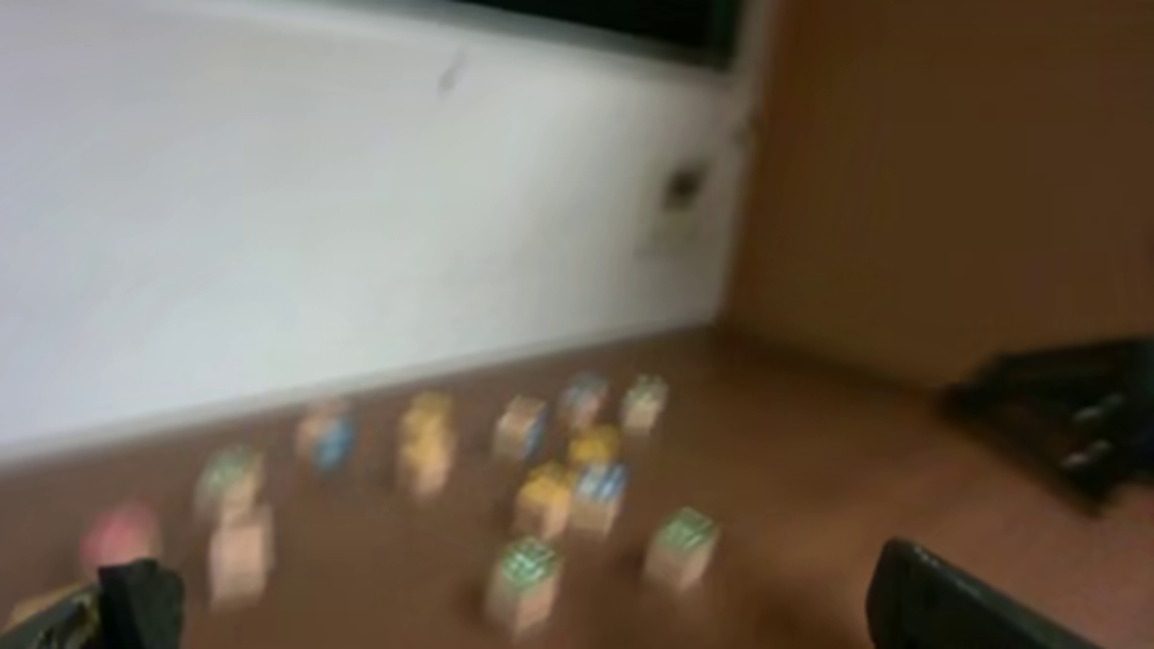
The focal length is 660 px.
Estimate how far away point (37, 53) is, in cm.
47.5
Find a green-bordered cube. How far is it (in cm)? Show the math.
Pixel: (680, 550)
Edges: (654, 537), (709, 559)
Span in pixels = sqrt((709 - 654)^2 + (559 - 537)^2) = 59 px
Physical span ≈ 4.1 cm
Depth = focal length * physical span / span in pixels = 660 * 4.1 / 59 = 45.9 cm
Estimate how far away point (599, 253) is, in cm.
93.0
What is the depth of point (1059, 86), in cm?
74.1
